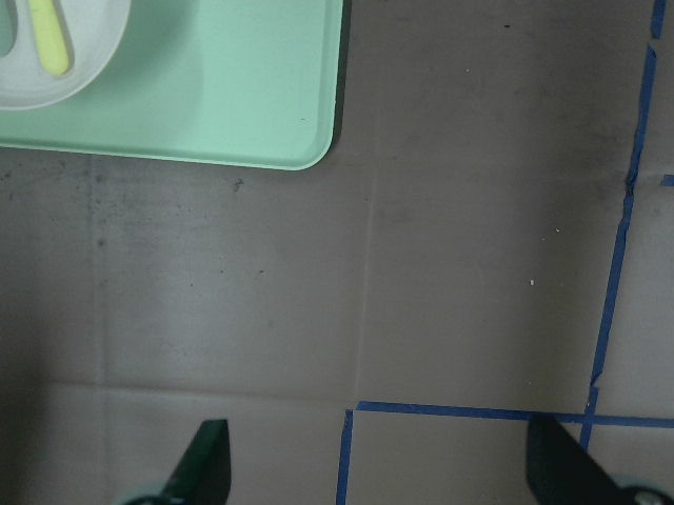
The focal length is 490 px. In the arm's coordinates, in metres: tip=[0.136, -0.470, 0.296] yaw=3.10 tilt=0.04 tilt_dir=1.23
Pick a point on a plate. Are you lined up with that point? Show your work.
Plate: at (95, 23)
Where the gripper would land: (356, 274)
Error right in the image: about -0.219 m
Error up in the image: about 0.221 m
Image right, in the arm's axes = (cos(yaw), sin(yaw)) = (cos(3.10), sin(3.10)) = (-0.999, 0.042)
Image up, in the arm's axes = (-sin(yaw), cos(yaw)) = (-0.042, -0.999)
Move = error right * image right + error up * image up = -0.219 * (-0.999, 0.042) + 0.221 * (-0.042, -0.999) = (0.209, -0.230) m
Goal = tip + move = (0.136, -0.470) + (0.209, -0.230) = (0.345, -0.700) m
Length of the move = sqrt(0.209^2 + (-0.230)^2) = 0.311 m
Lined up (within 0.02 m)? 0.311 >= 0.02, so no
